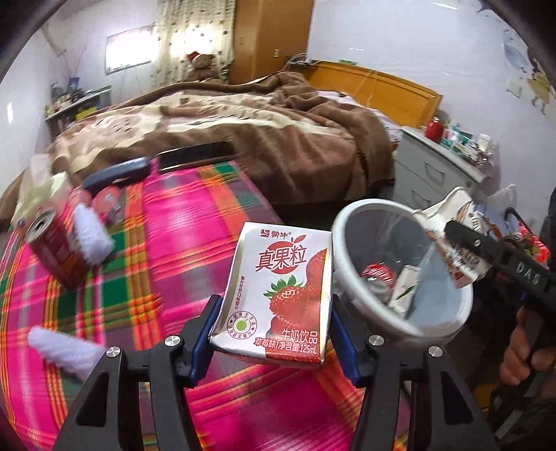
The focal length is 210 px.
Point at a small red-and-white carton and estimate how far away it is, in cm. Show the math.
Location: (275, 312)
Edge pixels: (226, 288), (330, 301)
Size in pixels = sqrt((330 - 226)^2 + (301 - 288)^2) = 105 px
Physical size ≈ 4.9 cm
Distance from the camera = focal length * physical size / size in pixels = 210 * 4.9 / 105 = 9.8 cm
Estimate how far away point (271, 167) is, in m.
0.60
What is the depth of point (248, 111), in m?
0.72
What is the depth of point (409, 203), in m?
0.78
